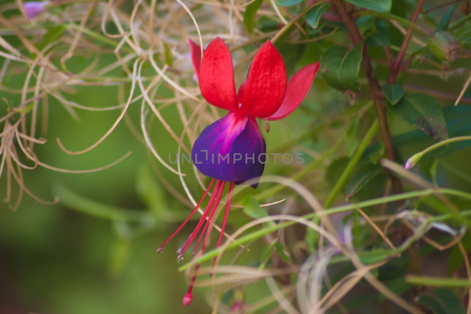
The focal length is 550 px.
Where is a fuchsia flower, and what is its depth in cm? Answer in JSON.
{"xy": [238, 128], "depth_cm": 22.2}
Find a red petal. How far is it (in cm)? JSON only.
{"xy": [265, 83], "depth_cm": 21.0}
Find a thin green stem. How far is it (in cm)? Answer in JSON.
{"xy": [351, 165], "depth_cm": 26.5}
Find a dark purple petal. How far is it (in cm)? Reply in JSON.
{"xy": [230, 150], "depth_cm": 21.6}
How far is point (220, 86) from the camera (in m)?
0.213
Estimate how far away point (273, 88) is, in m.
0.210
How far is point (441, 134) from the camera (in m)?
0.227
